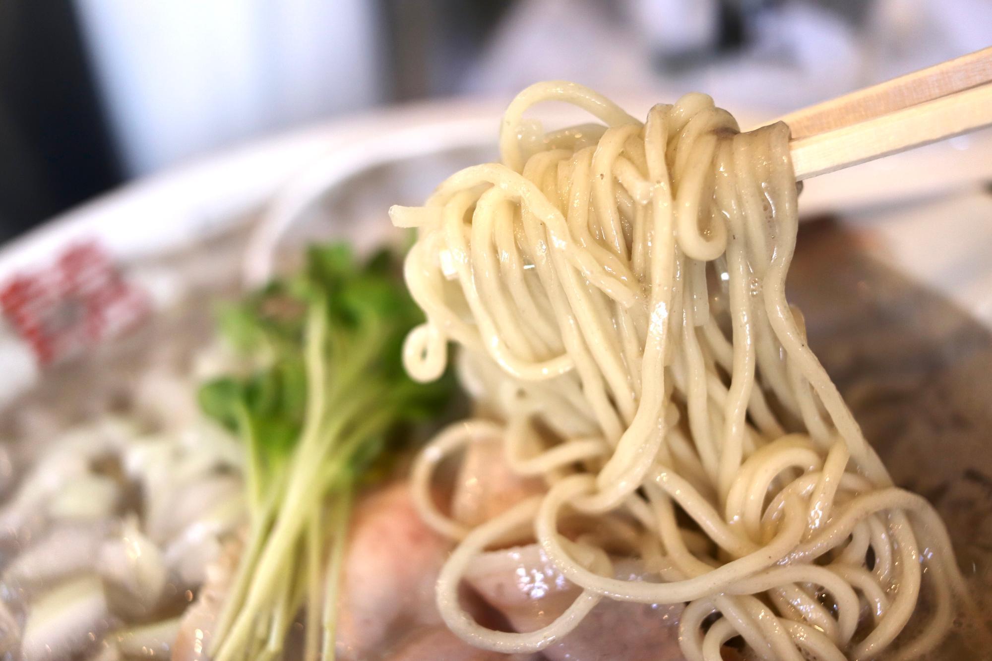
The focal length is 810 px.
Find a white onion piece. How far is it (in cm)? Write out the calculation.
Position in the image: (85, 498)
Edges: (47, 507), (120, 489)
Apparent span = sqrt((120 - 47)^2 + (507 - 489)^2) = 75 px
True span: about 1.1 cm
Depth = focal length * true span / apparent span = 810 * 1.1 / 75 = 11.9 cm
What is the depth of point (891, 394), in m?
0.109
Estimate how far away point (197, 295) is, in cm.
16.7
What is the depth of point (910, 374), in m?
0.112
